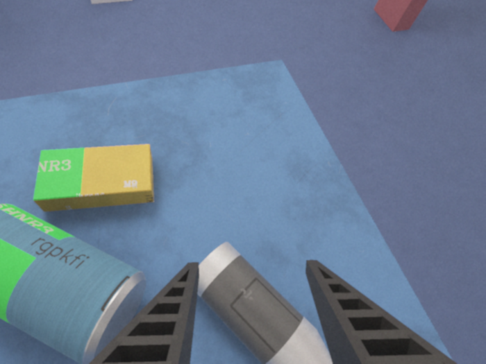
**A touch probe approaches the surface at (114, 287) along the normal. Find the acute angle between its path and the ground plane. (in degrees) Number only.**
68

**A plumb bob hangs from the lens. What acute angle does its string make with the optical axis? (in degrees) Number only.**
30

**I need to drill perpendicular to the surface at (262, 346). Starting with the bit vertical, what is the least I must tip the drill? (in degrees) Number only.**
48

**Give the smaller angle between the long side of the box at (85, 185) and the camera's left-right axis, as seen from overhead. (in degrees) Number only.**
10

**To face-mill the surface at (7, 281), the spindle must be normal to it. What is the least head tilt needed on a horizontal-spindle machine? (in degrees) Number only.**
69

